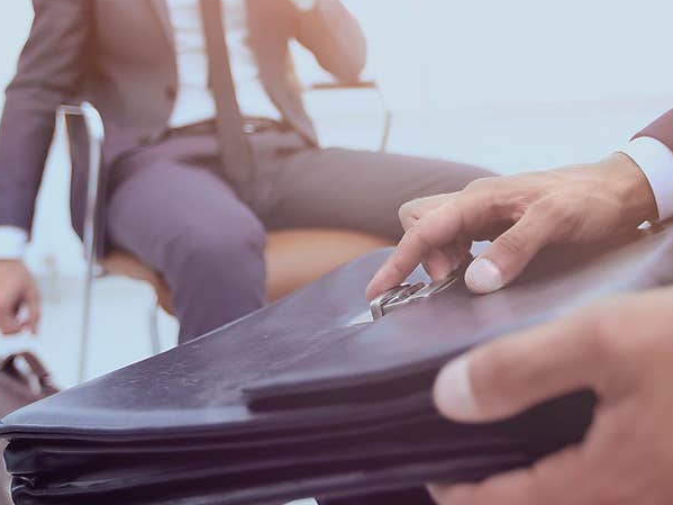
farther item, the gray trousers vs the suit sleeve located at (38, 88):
the suit sleeve
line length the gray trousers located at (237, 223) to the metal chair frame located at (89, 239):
0.30 m
